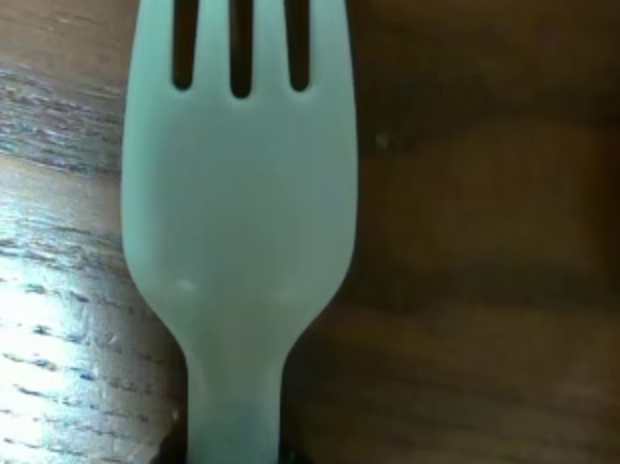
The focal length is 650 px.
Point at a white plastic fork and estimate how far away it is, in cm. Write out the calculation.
Position in the image: (239, 163)
Edges: (131, 270), (345, 270)
Size in the image = 345 − 131 = 214 px
Physical size ≈ 2.6 cm
Distance from the camera = focal length × physical size / size in the image = 650 × 2.6 / 214 = 7.9 cm
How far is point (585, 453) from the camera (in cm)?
9.4
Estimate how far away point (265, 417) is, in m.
0.088
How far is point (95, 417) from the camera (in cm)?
9.4
